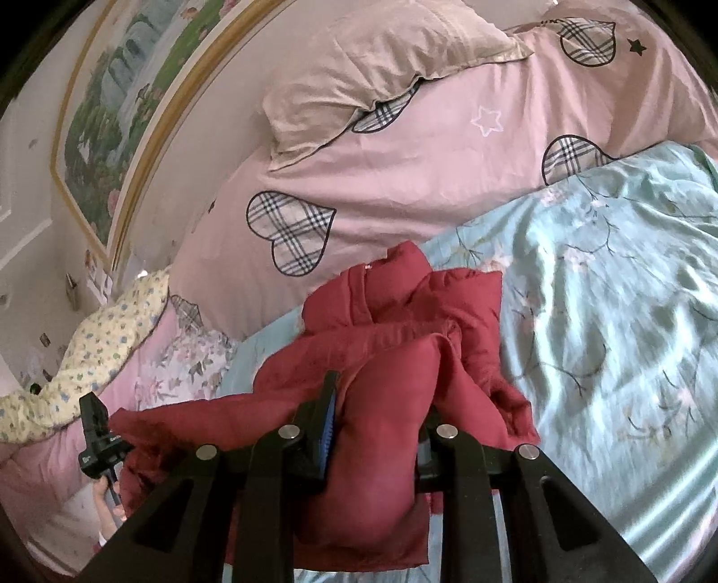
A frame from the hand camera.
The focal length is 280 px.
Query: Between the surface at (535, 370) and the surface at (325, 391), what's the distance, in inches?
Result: Roughly 9.8in.
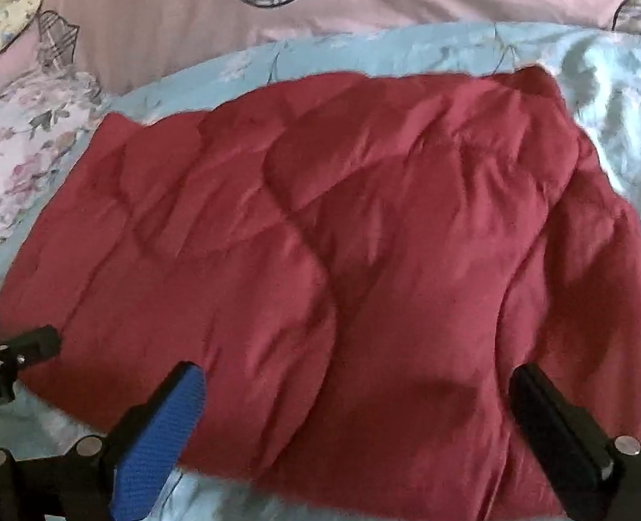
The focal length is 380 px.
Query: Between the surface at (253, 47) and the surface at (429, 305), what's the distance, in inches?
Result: Roughly 22.9in.
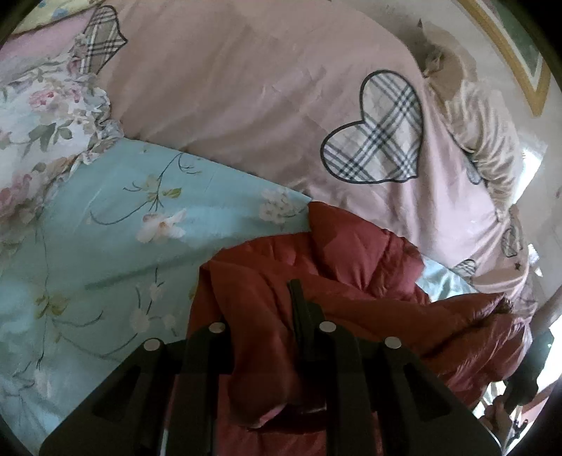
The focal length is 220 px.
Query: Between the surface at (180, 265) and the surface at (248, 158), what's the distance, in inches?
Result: Roughly 7.8in.
